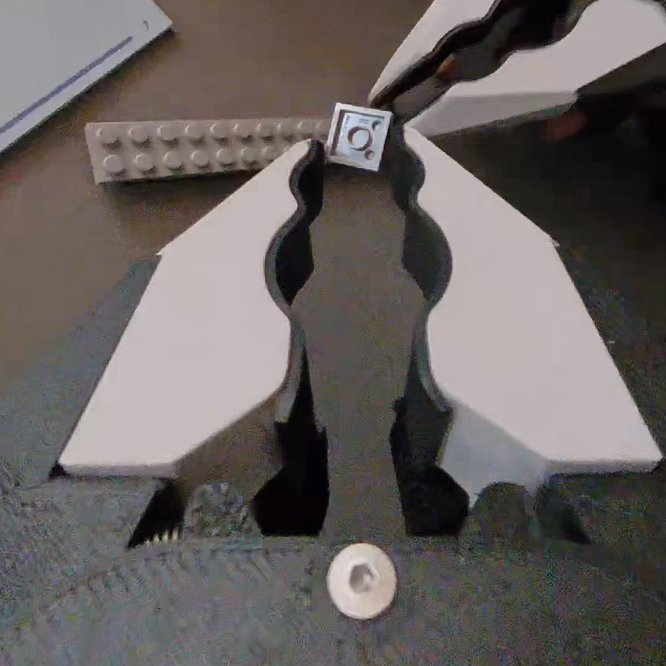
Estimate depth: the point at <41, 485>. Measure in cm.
6.9

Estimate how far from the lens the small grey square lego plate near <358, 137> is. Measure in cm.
14.0

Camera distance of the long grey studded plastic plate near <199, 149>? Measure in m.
0.160

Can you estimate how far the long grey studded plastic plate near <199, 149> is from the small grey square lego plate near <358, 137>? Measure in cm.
5.1

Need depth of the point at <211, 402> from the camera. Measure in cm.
7.5

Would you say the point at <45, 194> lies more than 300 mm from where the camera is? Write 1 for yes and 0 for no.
0

